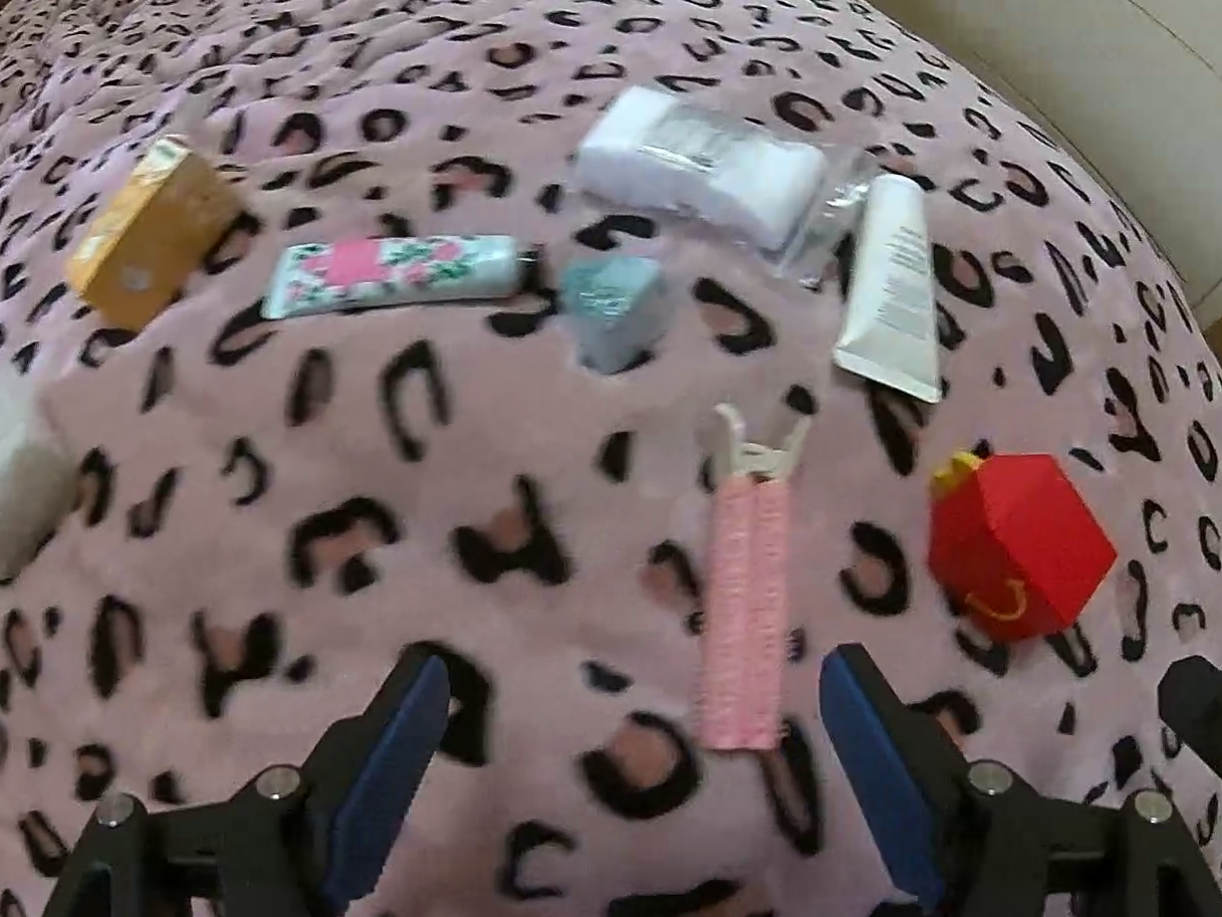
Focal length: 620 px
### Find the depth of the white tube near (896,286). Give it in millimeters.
I'd estimate 215 mm.

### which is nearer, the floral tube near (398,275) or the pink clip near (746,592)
The pink clip is nearer the lens.

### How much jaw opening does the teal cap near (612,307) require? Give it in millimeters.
Somewhere near 36 mm.

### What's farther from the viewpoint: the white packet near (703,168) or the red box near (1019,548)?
The white packet is further.

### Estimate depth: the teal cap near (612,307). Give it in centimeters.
The camera is 19.8 cm from the teal cap near (612,307).

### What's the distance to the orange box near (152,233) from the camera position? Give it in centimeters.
About 18.7 cm.

